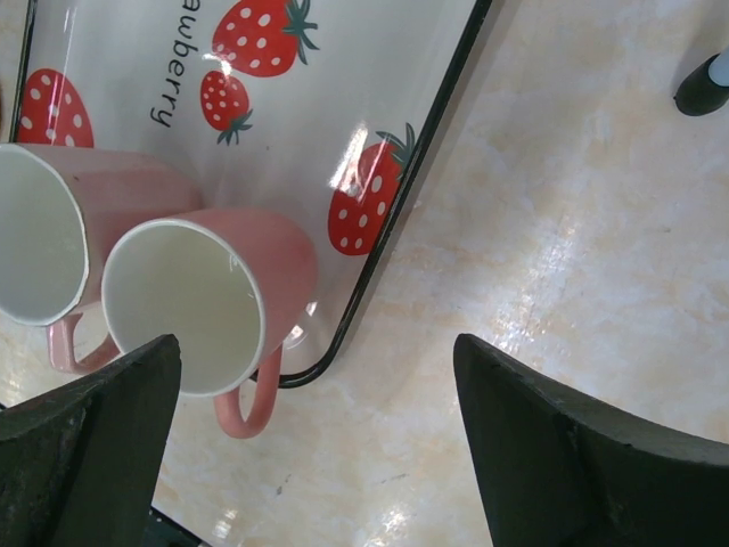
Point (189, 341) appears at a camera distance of 22.8 cm.
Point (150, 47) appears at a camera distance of 29.5 cm.
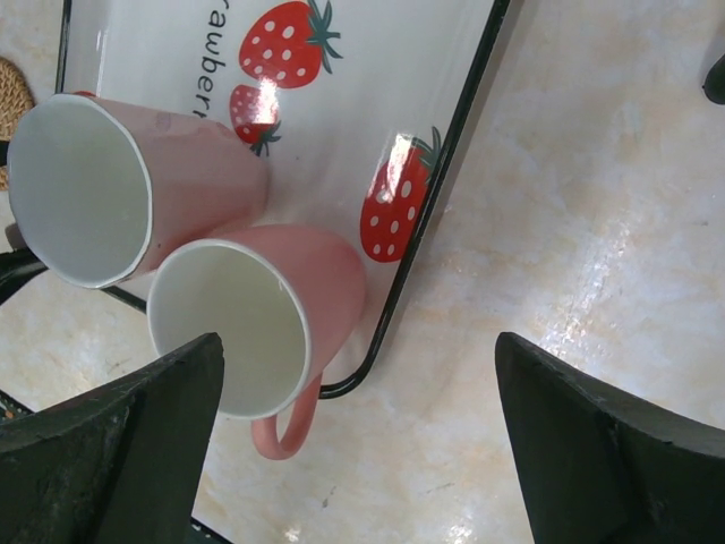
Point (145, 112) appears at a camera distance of 22.5 cm.
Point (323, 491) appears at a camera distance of 34.7 cm.
